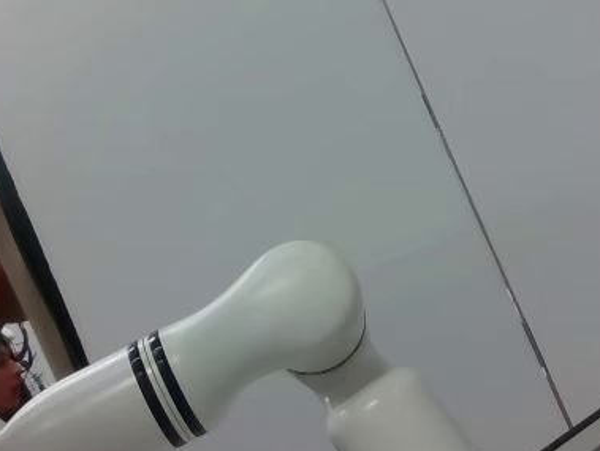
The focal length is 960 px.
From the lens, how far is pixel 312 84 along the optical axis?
947 mm

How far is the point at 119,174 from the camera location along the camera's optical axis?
0.977 metres

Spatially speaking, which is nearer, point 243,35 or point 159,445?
point 159,445

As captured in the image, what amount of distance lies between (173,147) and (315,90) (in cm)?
15.6

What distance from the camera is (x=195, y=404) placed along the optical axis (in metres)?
0.505

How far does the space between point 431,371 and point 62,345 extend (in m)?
0.382

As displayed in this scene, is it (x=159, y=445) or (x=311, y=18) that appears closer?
(x=159, y=445)

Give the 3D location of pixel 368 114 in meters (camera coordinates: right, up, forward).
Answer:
(0.067, 0.109, 0.942)

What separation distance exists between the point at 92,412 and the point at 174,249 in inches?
18.58

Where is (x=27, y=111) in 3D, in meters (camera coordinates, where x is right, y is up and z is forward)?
(-0.282, 0.118, 0.988)

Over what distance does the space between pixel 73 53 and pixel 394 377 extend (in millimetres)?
596

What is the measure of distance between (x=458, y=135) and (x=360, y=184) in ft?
0.348

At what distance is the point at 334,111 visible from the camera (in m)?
0.946

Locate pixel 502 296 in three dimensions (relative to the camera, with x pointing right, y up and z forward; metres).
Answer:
(0.195, -0.068, 0.933)

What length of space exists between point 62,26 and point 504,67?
44.7cm

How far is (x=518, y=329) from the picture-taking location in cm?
93.2

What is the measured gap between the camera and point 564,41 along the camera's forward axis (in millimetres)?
916

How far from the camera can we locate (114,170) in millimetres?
977

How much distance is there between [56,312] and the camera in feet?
3.260

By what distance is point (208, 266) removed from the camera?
3.176ft

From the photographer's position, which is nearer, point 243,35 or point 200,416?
point 200,416
